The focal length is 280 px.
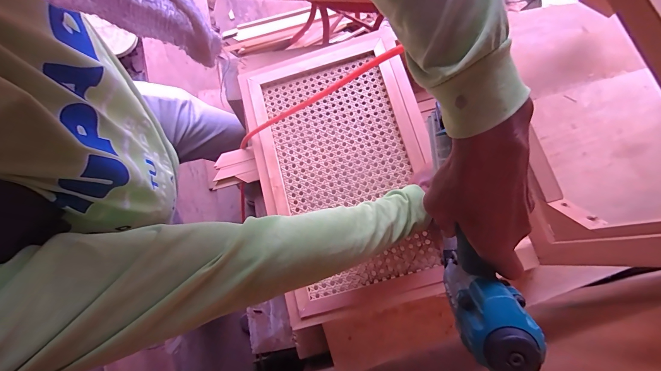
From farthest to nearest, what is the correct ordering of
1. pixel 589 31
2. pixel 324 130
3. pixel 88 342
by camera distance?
1. pixel 589 31
2. pixel 324 130
3. pixel 88 342

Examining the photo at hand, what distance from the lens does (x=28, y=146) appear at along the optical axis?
0.177m

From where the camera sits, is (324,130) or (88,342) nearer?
(88,342)

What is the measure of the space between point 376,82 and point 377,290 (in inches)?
14.49

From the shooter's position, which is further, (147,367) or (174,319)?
(147,367)

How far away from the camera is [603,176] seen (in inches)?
23.40

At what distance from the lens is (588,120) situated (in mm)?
625

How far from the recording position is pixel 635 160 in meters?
0.604

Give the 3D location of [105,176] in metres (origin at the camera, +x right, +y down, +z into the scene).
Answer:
(-0.186, -0.007, 0.233)

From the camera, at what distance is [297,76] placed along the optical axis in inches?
21.57

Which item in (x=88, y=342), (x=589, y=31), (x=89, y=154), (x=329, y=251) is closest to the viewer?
(x=88, y=342)

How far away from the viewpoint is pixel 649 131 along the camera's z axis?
0.620 m

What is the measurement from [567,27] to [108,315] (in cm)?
99.8

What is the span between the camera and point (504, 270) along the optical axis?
25.2 cm

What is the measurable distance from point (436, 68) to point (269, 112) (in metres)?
0.410

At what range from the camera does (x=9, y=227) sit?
171 mm

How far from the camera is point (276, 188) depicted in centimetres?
50.1

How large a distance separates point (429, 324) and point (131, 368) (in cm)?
143.9

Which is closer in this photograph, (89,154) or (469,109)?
(469,109)

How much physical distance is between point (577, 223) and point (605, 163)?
13.28 inches

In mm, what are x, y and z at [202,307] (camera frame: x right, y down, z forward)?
(-94, 90, 208)

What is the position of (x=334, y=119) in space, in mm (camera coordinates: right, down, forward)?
(8, -122, 523)

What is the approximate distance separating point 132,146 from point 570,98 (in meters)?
0.828
